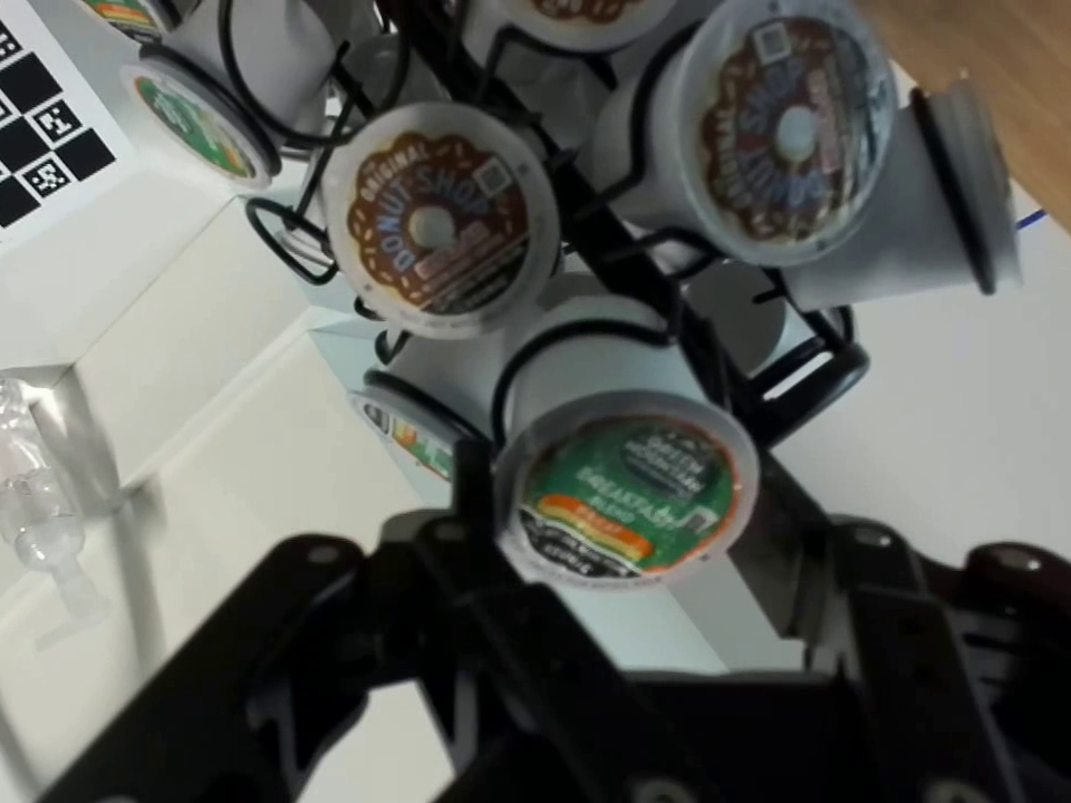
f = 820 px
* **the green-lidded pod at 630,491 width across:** 0.044m.
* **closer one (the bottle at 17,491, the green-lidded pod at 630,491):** The green-lidded pod.
